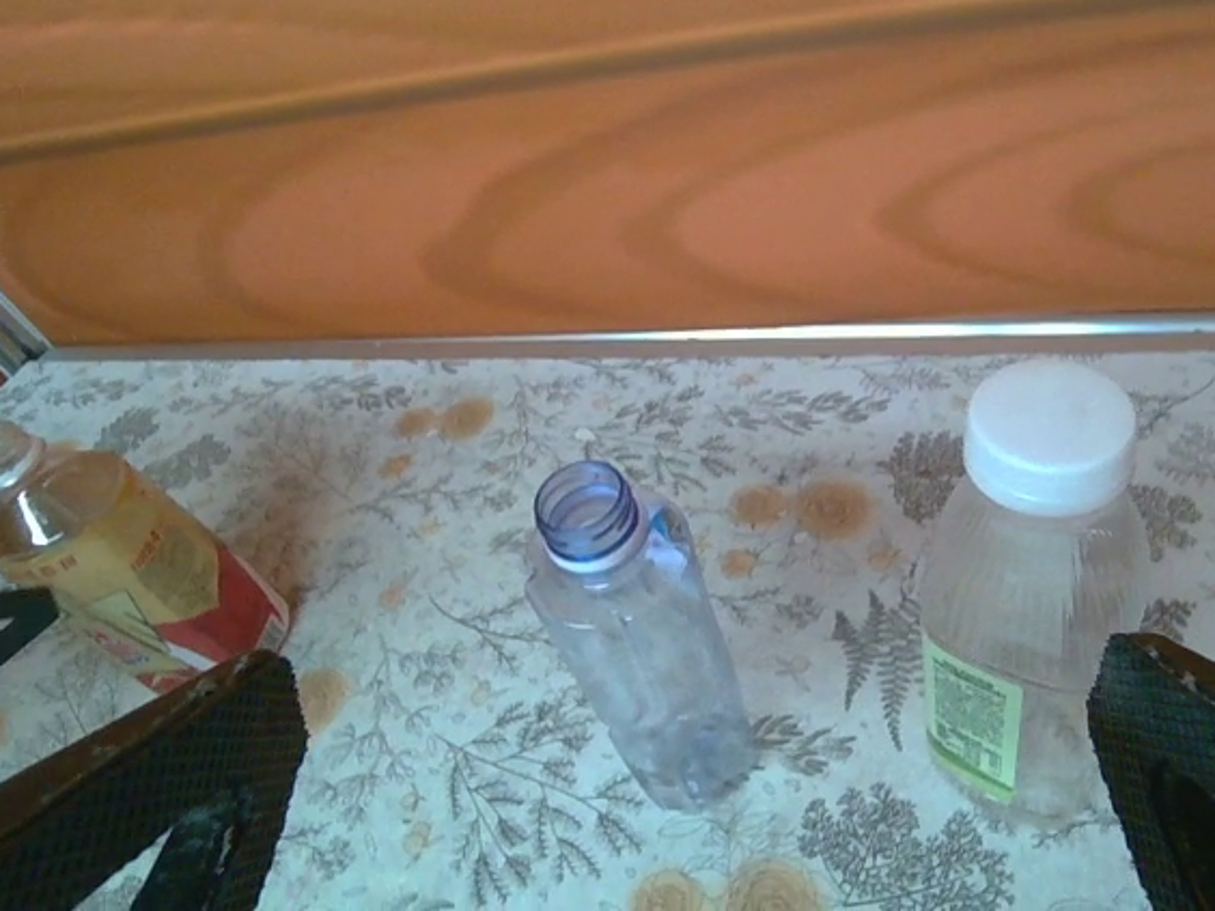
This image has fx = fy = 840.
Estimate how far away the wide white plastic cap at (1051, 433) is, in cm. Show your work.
True size ≈ 4.0 cm
Endpoints: (1051, 360), (1051, 515)
Apparent size = 515 - 360 = 155 px
Distance = focal length × true size / apparent size = 840 × 4.0 / 155 = 21.7 cm
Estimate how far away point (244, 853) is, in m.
0.08
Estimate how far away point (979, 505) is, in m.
0.23
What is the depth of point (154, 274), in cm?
71.5
